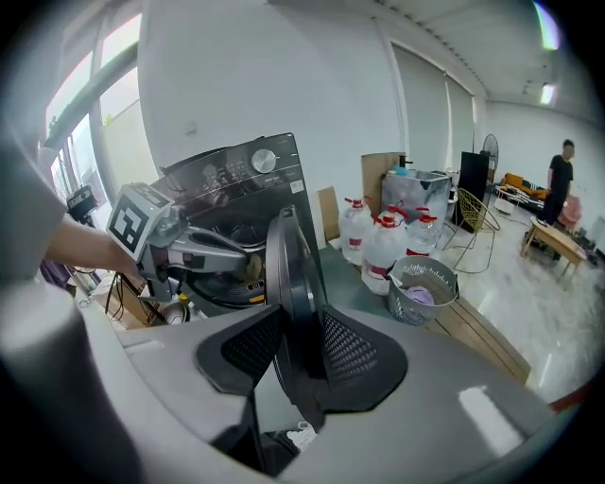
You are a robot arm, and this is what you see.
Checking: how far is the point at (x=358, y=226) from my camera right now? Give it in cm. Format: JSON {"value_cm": 96.5}
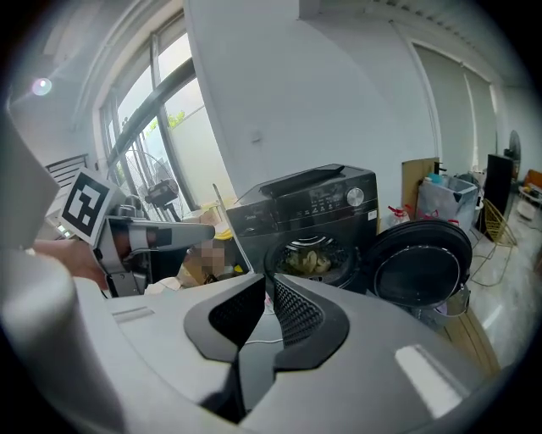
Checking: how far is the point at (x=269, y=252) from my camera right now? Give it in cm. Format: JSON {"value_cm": 53.5}
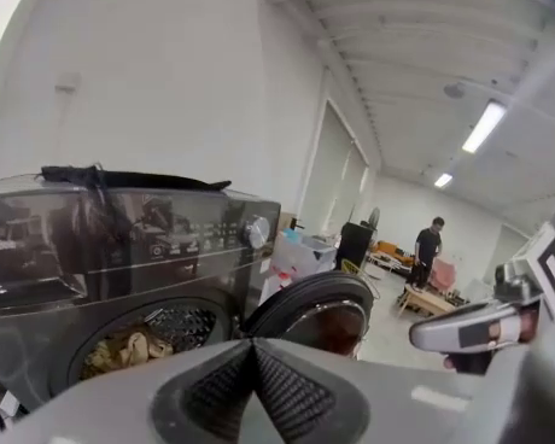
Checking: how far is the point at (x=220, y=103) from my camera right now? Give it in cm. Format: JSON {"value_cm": 97.9}
